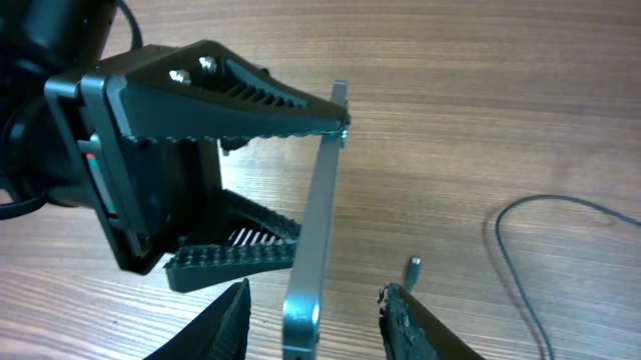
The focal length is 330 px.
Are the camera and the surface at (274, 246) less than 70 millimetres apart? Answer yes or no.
no

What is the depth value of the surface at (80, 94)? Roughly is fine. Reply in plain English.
I'd estimate 116 millimetres.

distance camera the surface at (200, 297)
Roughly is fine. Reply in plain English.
Roughly 410 millimetres.

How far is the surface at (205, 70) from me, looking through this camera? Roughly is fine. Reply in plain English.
Approximately 140 millimetres.

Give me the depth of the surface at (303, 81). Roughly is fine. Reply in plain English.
It's roughly 455 millimetres from the lens.

